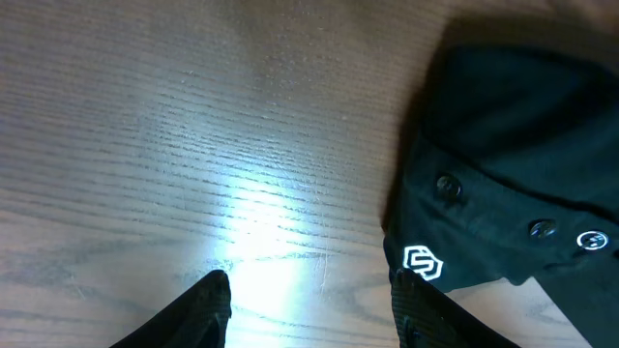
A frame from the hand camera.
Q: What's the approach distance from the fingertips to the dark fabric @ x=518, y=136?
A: Estimated 6.9cm.
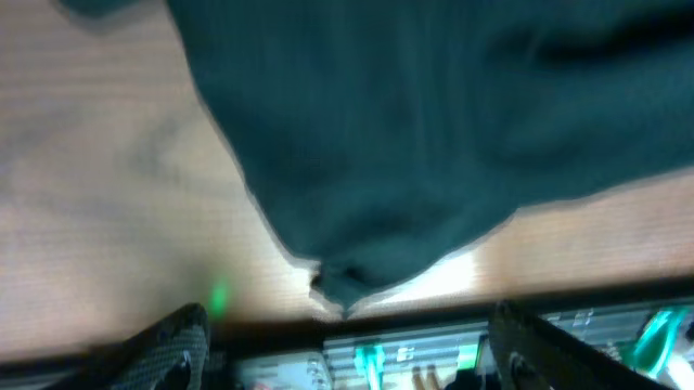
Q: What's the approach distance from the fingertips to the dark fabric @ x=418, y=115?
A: Estimated 10.6cm.
